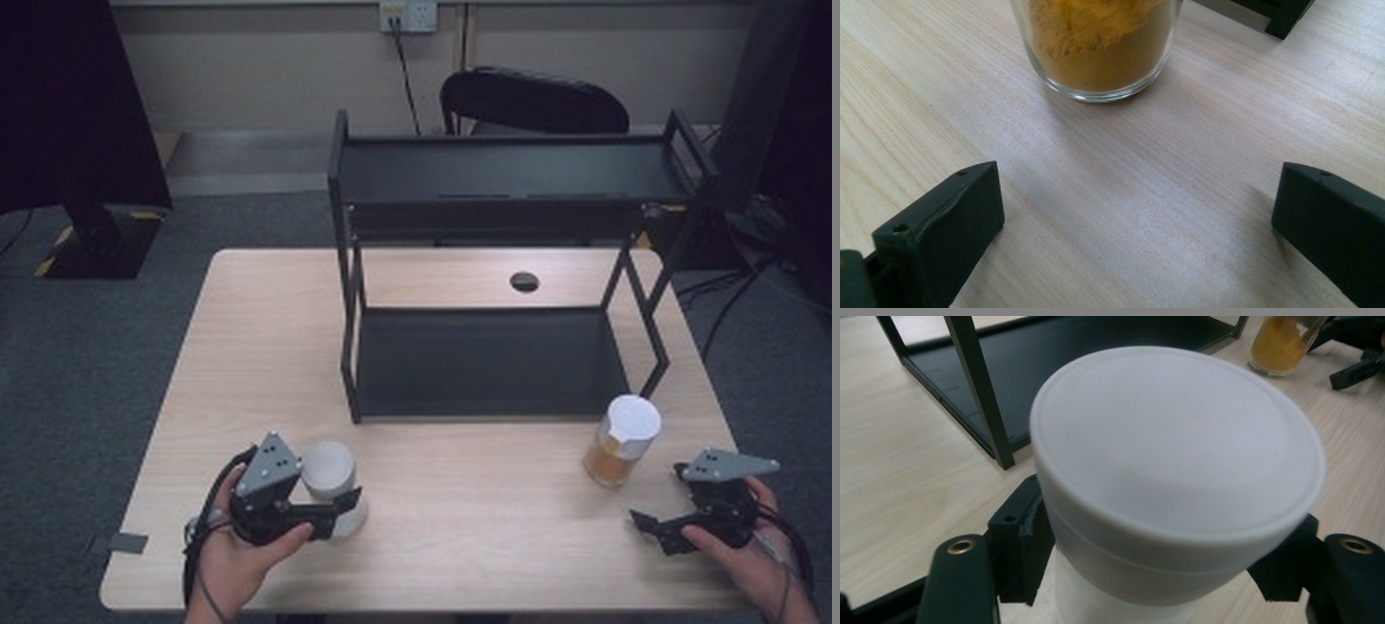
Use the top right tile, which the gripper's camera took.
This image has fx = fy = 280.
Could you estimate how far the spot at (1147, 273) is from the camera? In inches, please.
3.4 inches from the camera.
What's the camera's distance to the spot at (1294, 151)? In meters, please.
Roughly 0.105 meters.
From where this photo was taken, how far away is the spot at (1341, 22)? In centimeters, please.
The depth is 13.3 centimeters.
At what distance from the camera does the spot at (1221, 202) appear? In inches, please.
I'd estimate 3.8 inches.
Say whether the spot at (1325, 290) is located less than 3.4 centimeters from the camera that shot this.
No.
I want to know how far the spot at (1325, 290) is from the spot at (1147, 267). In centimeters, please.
Close to 5.4 centimeters.
